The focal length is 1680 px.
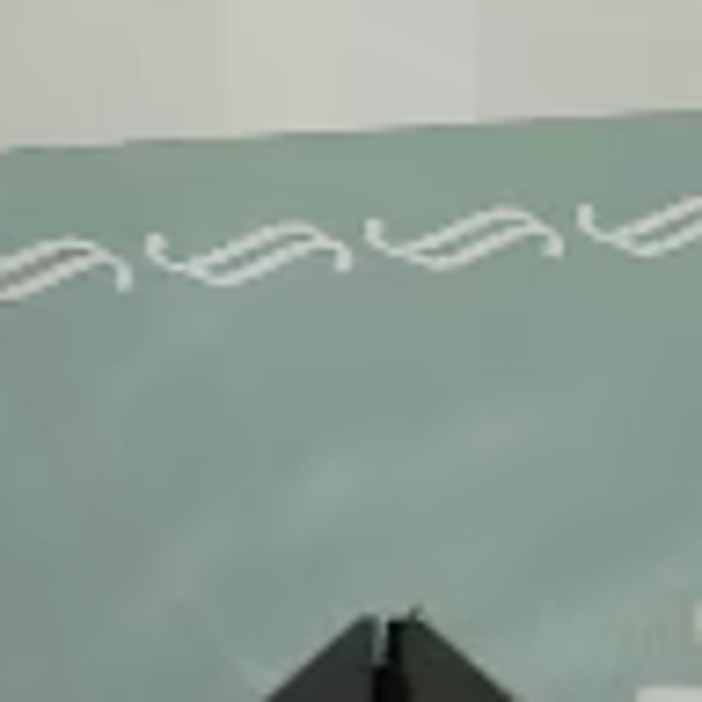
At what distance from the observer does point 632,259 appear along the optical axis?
0.298m

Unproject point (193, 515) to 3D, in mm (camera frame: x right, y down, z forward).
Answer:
(-28, 29, 295)

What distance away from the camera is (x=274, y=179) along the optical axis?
0.927 ft

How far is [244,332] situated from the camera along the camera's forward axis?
0.287 meters

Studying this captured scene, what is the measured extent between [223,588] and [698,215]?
0.108 m

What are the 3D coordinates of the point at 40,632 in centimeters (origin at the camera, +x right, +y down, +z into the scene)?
(-5.4, 4.9, 29.5)

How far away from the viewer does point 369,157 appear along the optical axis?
28.5 centimetres

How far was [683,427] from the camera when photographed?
0.307 metres

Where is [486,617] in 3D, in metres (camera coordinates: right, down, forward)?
(0.025, 0.050, 0.311)

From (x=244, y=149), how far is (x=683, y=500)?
105 millimetres

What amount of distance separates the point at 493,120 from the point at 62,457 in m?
0.094

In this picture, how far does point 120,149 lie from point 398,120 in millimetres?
47

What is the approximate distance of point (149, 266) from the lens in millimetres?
282

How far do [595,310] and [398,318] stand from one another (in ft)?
0.118

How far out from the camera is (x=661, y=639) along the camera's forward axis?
31.9 cm

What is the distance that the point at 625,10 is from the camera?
28.6 cm

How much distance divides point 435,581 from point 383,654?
125 mm

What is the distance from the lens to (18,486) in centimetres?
28.7
